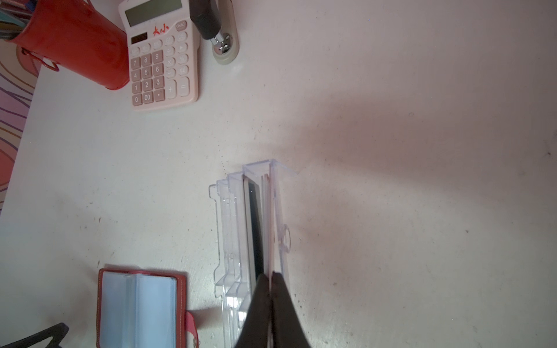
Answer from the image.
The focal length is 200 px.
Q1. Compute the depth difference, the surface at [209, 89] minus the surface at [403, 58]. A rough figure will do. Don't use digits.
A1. seven centimetres

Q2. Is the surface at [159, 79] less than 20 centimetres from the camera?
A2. no

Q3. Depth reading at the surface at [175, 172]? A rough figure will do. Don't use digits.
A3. twenty-seven centimetres

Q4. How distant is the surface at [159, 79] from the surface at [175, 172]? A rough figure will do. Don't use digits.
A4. twelve centimetres

